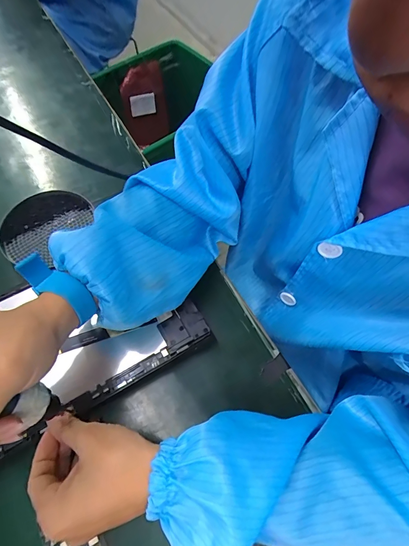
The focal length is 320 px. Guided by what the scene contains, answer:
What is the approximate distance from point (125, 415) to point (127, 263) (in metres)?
0.148

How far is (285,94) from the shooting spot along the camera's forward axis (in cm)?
26.7

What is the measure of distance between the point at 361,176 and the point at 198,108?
0.153m

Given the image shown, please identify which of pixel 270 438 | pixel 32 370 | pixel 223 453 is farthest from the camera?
pixel 270 438

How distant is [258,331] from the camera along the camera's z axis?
343mm

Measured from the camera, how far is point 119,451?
225mm

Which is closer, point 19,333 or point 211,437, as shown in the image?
point 19,333

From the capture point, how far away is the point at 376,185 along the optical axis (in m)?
0.225

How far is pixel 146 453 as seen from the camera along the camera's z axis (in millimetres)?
225

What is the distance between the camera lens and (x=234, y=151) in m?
0.296

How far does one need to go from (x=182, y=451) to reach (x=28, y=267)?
0.603 ft

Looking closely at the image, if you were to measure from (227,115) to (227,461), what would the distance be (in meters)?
0.283

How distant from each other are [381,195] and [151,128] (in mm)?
734

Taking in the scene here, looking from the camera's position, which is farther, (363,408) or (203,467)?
(363,408)

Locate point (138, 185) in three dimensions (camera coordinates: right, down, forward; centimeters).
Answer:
(-6.6, -8.8, 32.0)

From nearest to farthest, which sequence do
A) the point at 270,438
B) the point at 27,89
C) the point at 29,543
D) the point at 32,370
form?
the point at 32,370, the point at 270,438, the point at 29,543, the point at 27,89

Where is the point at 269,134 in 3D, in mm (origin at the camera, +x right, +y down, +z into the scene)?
(59, -125, 288)

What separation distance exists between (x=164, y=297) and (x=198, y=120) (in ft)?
0.547

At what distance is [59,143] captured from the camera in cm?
45.8

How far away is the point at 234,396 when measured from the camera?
1.033 ft

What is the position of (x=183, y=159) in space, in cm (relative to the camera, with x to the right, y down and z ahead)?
(-2.1, -11.8, 32.9)

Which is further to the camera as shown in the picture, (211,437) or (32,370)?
(211,437)

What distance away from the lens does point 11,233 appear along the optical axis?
38.1 cm
